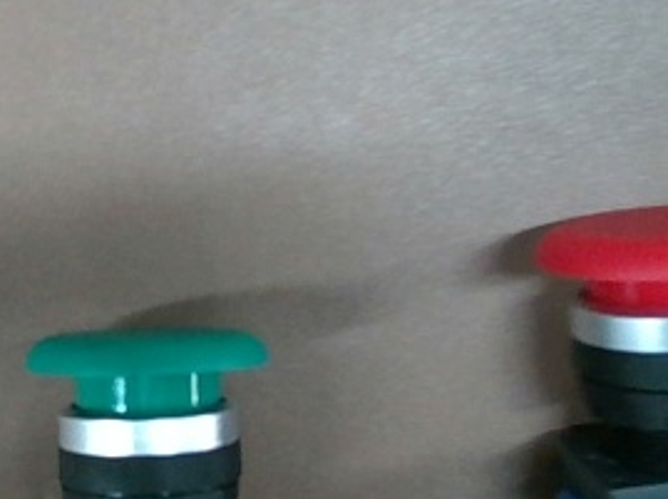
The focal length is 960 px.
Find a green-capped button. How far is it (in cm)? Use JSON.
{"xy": [130, 371], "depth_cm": 14.4}
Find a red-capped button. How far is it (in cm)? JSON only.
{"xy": [666, 259], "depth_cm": 14.1}
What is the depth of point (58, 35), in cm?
16.6
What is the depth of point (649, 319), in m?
0.144
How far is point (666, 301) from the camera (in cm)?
14.5
